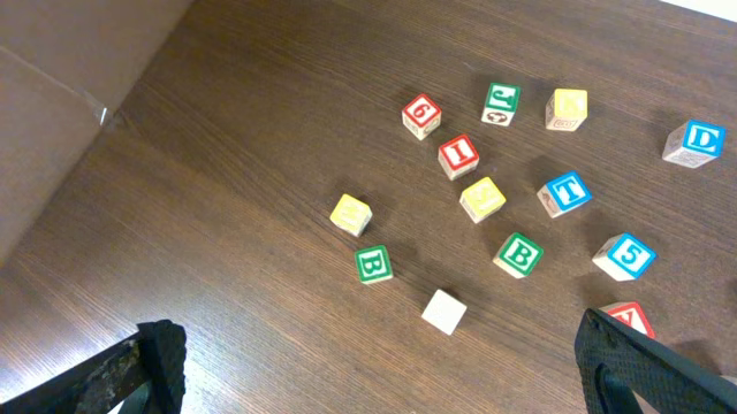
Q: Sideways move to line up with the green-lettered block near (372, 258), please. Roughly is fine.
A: 4 millimeters to the right
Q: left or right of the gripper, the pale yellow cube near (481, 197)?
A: Right
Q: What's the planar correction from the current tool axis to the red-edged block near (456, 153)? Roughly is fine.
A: 88 millimeters to the right, 44 millimeters down
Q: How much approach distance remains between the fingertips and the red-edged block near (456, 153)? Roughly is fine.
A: 289 millimeters
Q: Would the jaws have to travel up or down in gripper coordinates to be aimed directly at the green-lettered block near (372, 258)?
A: Down
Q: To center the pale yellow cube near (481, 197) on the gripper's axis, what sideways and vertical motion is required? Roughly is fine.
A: 109 millimeters to the right, 76 millimeters down
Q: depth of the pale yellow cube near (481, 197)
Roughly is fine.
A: 358 millimeters
